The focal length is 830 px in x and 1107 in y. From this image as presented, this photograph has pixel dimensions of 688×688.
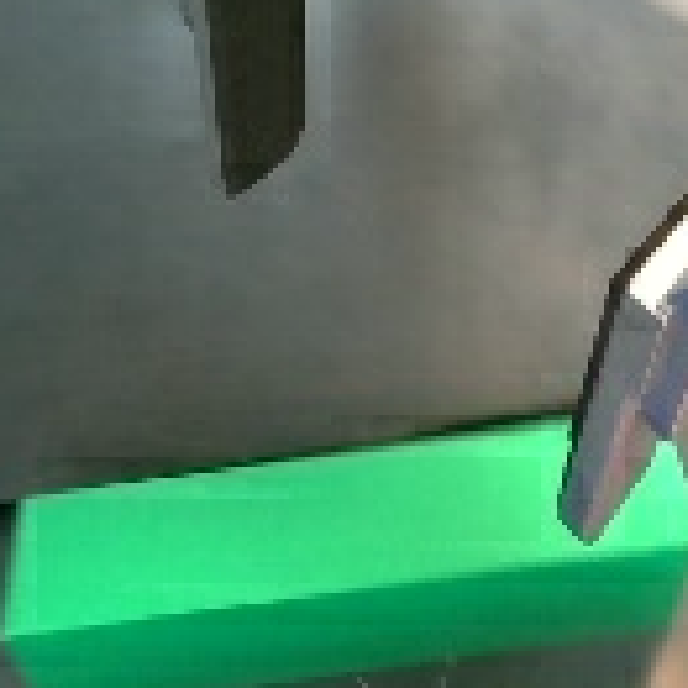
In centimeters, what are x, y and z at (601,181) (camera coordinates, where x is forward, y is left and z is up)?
(28.9, -8.9, 4.2)

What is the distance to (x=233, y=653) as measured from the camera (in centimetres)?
24.0

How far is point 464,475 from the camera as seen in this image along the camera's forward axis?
0.244 m

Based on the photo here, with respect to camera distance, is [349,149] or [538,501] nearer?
[538,501]

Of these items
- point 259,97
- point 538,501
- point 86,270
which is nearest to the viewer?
point 259,97

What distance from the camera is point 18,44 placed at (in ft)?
0.930

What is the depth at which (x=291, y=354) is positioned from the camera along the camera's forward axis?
0.942 feet

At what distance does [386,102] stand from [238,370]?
0.279ft

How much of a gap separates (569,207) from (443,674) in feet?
0.421

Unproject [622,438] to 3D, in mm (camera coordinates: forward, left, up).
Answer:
(129, -44, -11)

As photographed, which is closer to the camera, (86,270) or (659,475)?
(659,475)

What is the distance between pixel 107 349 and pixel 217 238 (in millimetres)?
48

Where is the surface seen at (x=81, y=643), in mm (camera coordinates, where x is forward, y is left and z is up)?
(230, 75, -64)

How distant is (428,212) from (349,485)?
83mm

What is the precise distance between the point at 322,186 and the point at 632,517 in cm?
13.1

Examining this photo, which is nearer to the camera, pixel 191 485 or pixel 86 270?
pixel 191 485

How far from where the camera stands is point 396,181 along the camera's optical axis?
288mm

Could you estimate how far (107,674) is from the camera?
0.791 feet

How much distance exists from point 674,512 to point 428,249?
0.346ft

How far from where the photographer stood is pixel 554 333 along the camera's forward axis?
29.0cm

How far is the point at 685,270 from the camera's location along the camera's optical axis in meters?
0.113

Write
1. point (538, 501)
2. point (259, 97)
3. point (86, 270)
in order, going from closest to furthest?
point (259, 97), point (538, 501), point (86, 270)

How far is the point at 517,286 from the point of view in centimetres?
28.9
